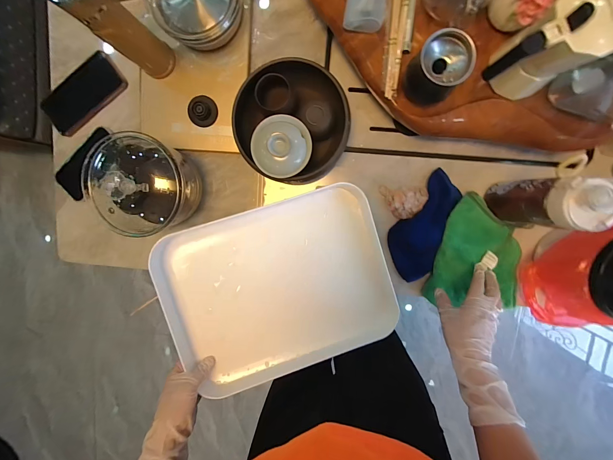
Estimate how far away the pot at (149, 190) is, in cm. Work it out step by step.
Opposite edges: (81, 184), (202, 184)
True size across the view ≈ 20.5 cm
Size in the image = 202 − 81 = 121 px
Focal length ≈ 280 px
Depth = focal length × true size / size in the image = 280 × 20.5 / 121 = 47.4 cm
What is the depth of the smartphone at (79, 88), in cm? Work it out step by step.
Opposite edges: (51, 122), (116, 65)
True size across the view ≈ 15.9 cm
Size in the image = √((116 − 51)² + (122 − 65)²) = 86 px
Depth = focal length × true size / size in the image = 280 × 15.9 / 86 = 51.8 cm
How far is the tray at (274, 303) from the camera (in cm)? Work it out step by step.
Opposite edges: (167, 326), (384, 254)
True size across the view ≈ 36.1 cm
Size in the image = √((384 − 167)² + (326 − 254)²) = 229 px
Depth = focal length × true size / size in the image = 280 × 36.1 / 229 = 44.1 cm
